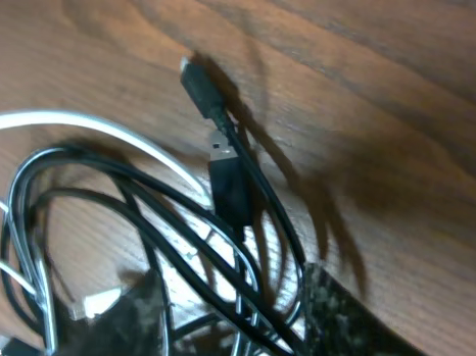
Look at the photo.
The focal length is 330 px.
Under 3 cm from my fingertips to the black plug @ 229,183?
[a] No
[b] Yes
a
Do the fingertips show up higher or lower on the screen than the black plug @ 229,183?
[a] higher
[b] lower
b
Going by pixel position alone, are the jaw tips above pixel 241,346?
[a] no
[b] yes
b
